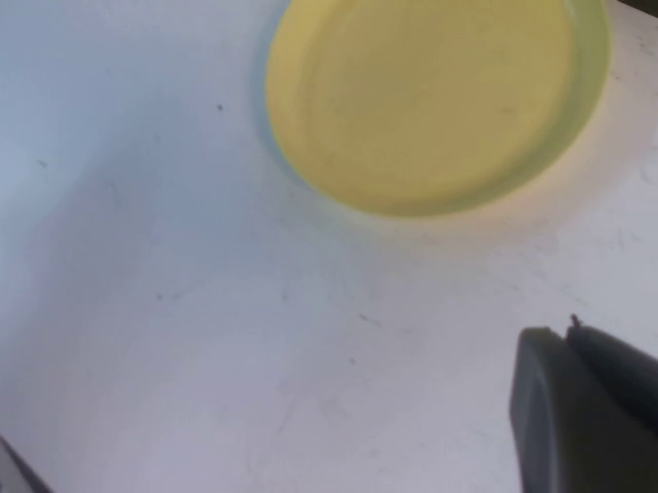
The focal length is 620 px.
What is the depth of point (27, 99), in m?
0.453
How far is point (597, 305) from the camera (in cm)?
30.8
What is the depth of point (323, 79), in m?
0.388
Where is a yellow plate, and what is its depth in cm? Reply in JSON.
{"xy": [412, 107], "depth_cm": 36.5}
